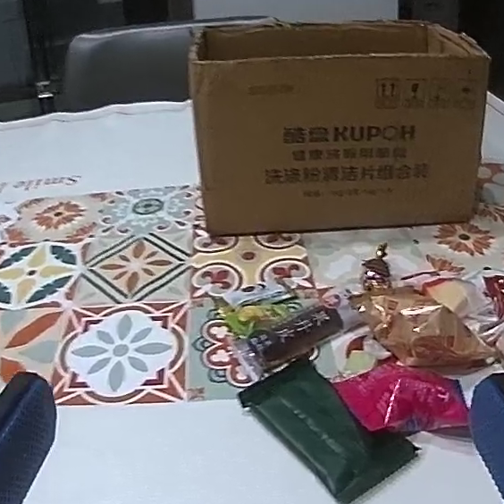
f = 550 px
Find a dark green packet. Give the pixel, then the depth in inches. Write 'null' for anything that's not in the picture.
(328, 437), 10.5 in

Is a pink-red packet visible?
Yes.

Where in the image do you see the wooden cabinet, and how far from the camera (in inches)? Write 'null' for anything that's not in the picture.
null

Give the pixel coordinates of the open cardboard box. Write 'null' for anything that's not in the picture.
(341, 129)

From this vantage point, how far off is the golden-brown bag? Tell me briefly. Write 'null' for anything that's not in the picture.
About 11.7 in from the camera.

